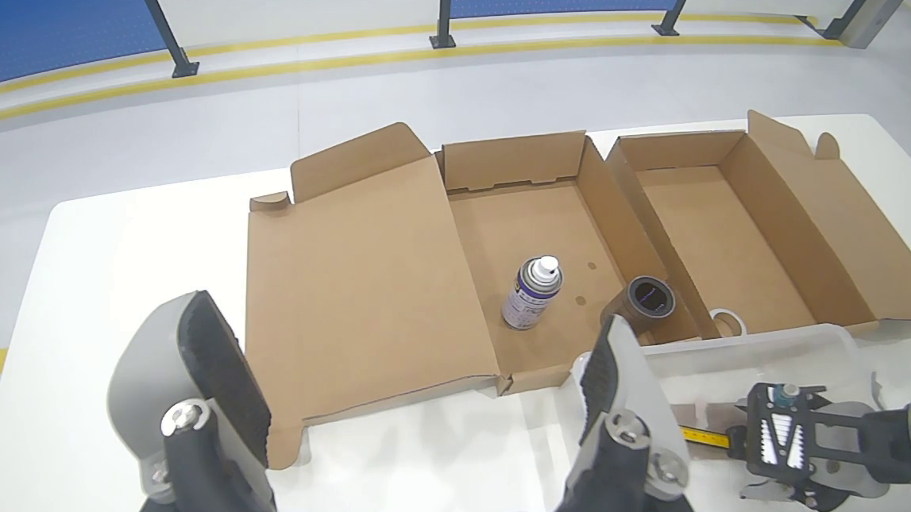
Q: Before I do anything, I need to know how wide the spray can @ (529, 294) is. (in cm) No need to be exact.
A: 4cm.
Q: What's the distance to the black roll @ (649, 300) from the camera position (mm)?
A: 410mm.
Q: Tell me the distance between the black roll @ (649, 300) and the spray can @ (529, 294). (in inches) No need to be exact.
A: 6in.
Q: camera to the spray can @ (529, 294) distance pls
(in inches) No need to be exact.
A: 15in.
